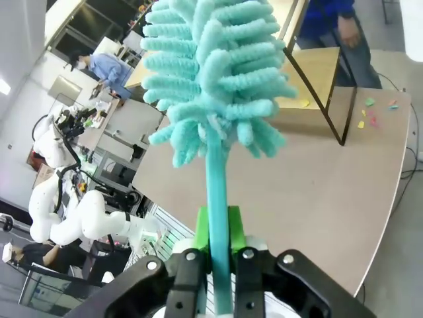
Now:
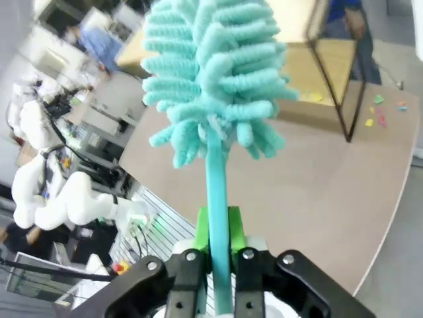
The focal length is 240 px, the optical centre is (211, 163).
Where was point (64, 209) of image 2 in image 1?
[78, 224]
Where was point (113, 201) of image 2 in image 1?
[126, 218]
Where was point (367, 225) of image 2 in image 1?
[365, 224]
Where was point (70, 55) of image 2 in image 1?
[83, 84]
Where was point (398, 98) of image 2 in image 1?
[389, 98]
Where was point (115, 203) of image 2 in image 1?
[128, 220]
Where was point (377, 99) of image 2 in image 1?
[368, 101]
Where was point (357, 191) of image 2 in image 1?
[353, 191]
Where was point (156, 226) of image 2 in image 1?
[168, 242]
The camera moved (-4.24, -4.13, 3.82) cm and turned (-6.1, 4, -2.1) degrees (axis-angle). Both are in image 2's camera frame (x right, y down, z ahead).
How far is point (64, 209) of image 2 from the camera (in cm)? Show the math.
Same point in image 1: (78, 224)
Lens distortion: too large to triangulate
Estimated depth ~ 90.6 cm
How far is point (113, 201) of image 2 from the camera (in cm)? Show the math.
Same point in image 1: (126, 218)
Lens distortion: too large to triangulate
Estimated depth ~ 101.1 cm
